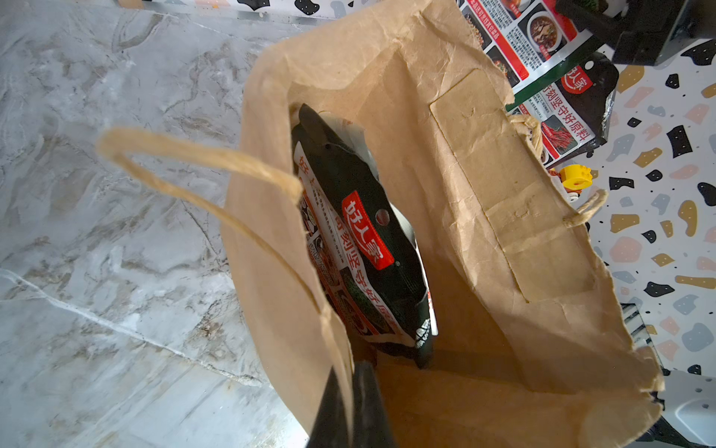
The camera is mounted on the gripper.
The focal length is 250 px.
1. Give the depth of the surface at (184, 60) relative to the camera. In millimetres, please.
377 millimetres.
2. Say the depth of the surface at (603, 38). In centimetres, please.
21.5 centimetres.
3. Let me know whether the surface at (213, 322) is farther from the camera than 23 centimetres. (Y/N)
Y.
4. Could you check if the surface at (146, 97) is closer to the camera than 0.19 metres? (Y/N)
N.
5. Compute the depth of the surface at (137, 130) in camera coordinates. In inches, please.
12.8 inches.
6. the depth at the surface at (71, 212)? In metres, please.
0.289 metres.
